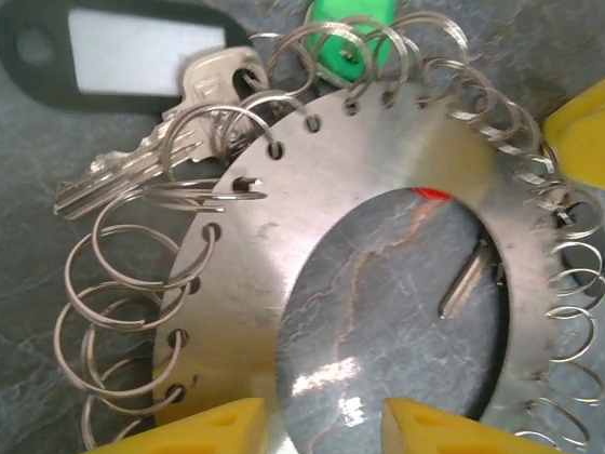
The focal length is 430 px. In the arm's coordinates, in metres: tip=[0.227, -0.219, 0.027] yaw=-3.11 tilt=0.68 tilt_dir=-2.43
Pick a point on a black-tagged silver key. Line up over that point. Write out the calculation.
Black-tagged silver key: at (142, 174)
Going straight down, the gripper lands at: (288, 394)
Gap right in the picture: about -0.032 m
Gap up in the picture: about 0.054 m
Picture right, in the arm's axes = (cos(yaw), sin(yaw)) = (cos(-3.11), sin(-3.11)) = (-1.000, -0.032)
Picture up, in the arm's axes = (-sin(yaw), cos(yaw)) = (0.032, -1.000)
Move = gap right * picture right + gap up * picture up = -0.032 * (-1.000, -0.032) + 0.054 * (0.032, -1.000) = (0.034, -0.053) m
Target = tip + move = (0.227, -0.219) + (0.034, -0.053) = (0.261, -0.272) m
Distance to move = sqrt(0.034^2 + (-0.053)^2) = 0.063 m
Lined up to begin with (within 0.02 m)? 0.063 >= 0.02, so no
